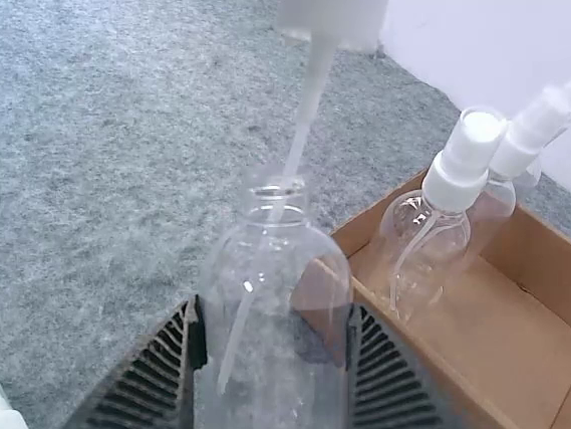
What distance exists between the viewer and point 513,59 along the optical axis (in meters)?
0.415

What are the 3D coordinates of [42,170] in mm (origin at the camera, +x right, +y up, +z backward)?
(-158, 29, -295)

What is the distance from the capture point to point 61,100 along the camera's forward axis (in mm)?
344

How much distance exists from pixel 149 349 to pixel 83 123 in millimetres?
275

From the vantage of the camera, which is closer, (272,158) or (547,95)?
(547,95)

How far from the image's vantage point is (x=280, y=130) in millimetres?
376

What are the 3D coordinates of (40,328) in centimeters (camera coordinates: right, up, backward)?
(-12.3, -5.7, -22.7)

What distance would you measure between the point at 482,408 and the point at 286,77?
1.055 ft

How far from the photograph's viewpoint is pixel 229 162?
1.104ft

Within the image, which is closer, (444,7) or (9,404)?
(9,404)

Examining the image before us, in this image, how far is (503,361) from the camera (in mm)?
269

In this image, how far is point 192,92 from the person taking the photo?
0.384 metres

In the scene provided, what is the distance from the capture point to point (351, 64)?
47.4cm

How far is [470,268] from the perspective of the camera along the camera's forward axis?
1.022 ft

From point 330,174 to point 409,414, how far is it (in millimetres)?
279

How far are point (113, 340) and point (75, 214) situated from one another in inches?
3.49

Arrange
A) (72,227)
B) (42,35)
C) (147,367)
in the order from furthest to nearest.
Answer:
1. (42,35)
2. (72,227)
3. (147,367)
